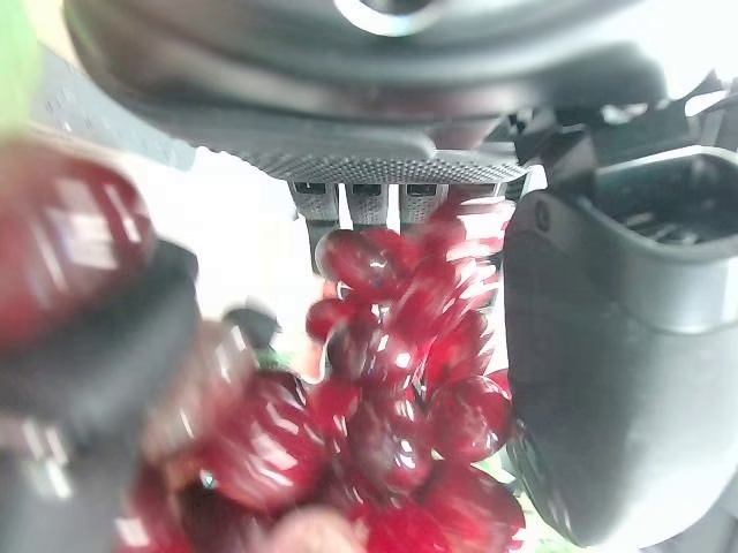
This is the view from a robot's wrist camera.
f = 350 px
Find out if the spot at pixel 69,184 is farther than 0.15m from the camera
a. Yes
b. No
b
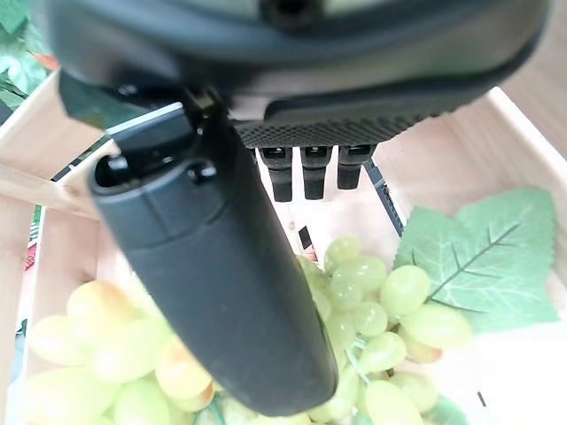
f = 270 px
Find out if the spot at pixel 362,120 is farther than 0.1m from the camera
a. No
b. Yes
a
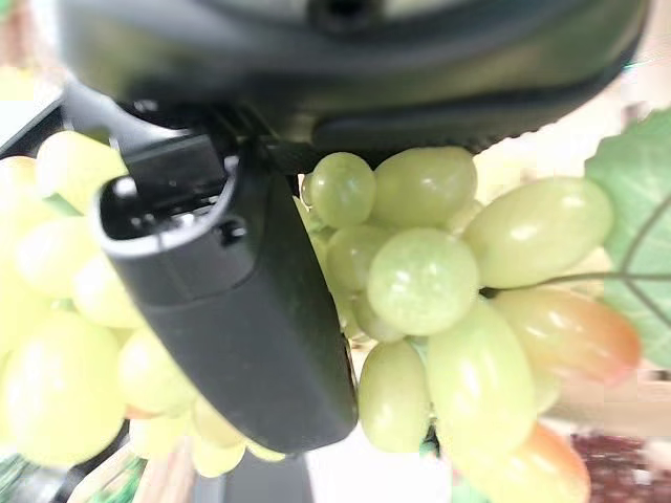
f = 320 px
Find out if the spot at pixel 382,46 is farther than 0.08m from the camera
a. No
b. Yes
a
